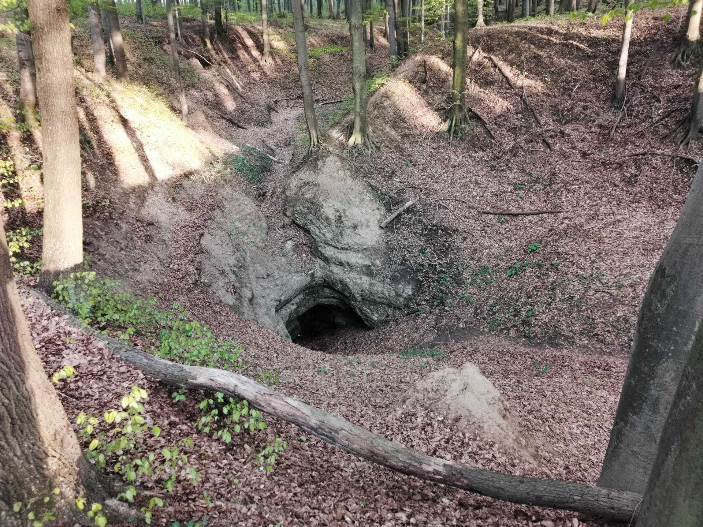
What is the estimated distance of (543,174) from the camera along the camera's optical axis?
1351 cm

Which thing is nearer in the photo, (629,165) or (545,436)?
(545,436)

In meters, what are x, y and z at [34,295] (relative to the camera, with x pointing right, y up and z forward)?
(-4.77, -0.48, 5.63)

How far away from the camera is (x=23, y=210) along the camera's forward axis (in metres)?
7.55

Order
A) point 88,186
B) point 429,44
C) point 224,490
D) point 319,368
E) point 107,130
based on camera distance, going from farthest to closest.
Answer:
point 429,44 > point 107,130 > point 88,186 > point 319,368 > point 224,490

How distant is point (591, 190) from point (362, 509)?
12.5 meters

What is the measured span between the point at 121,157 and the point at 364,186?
7811mm

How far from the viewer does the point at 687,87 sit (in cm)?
1305

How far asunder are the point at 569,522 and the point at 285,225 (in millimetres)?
11380

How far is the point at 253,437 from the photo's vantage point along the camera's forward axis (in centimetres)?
456

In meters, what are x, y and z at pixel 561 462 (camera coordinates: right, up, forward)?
(2.99, -2.82, 5.32)

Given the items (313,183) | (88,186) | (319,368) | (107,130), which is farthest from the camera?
(313,183)

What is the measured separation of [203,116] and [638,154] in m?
17.0

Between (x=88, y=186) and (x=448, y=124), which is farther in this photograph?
(x=448, y=124)

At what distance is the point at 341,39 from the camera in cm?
2928

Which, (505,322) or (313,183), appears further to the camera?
(313,183)

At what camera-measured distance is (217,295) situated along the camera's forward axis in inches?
397

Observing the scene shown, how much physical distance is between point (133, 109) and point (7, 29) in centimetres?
663

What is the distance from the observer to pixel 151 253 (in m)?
9.63

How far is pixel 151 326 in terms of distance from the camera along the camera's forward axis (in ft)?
21.9

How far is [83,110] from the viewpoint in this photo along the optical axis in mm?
10992

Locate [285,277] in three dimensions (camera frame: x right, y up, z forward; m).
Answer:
(-2.21, -0.46, 12.45)

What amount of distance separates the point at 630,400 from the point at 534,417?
9.93 ft
